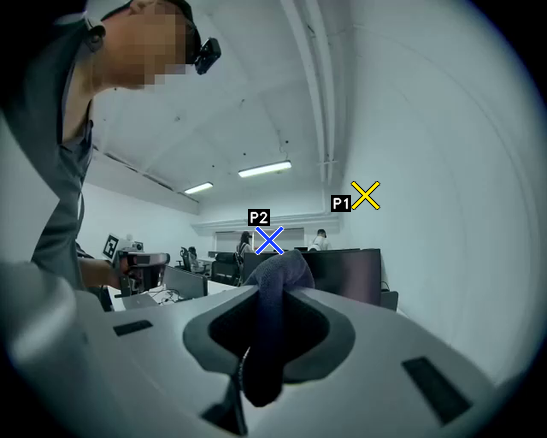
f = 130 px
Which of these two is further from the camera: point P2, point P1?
Point P2.
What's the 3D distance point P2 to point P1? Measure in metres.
3.12 m.
